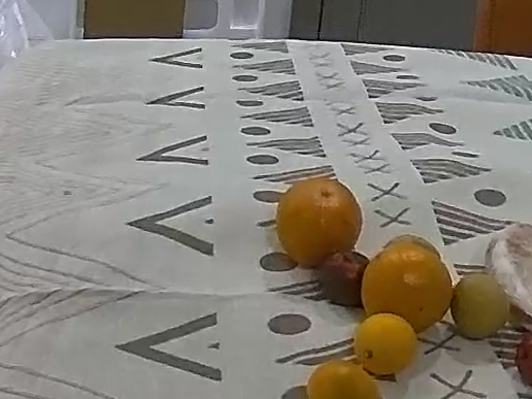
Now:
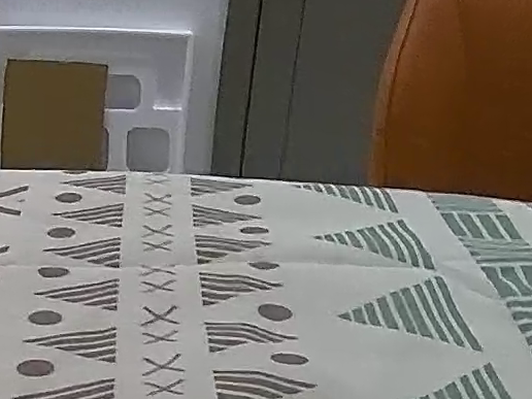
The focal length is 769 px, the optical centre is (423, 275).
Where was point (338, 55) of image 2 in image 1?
out of view
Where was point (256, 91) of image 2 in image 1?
[328, 9]
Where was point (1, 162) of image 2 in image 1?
hidden
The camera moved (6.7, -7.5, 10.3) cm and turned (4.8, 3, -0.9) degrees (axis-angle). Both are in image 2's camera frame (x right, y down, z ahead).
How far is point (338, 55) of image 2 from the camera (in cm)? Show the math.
In image 1: out of view, so can't triangulate
Depth ≈ 167.1 cm
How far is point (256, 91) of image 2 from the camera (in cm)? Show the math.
In image 1: (328, 9)
Lens distortion: too large to triangulate
Depth ≈ 166.7 cm
